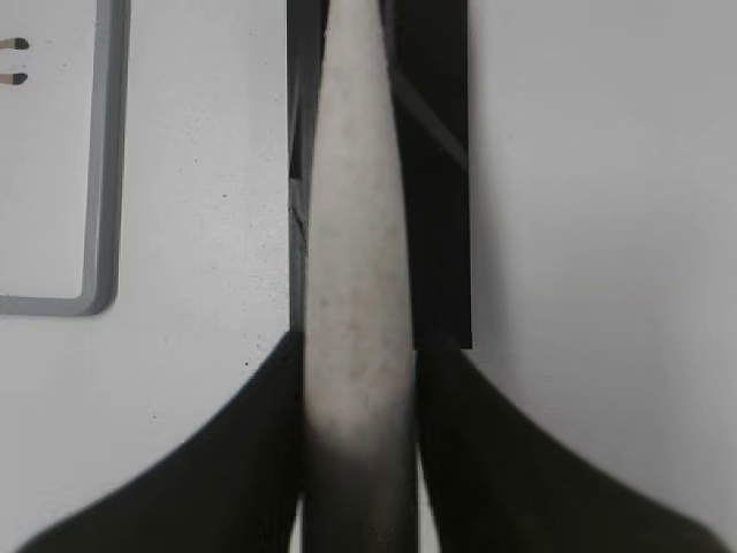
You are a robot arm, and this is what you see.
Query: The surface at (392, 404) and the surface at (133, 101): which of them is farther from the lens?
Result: The surface at (133, 101).
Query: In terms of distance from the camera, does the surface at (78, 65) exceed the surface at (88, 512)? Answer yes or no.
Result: Yes.
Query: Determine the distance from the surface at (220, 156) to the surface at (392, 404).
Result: 189 mm.
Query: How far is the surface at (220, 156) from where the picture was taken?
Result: 255 mm.
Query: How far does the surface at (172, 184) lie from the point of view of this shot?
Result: 256 mm.
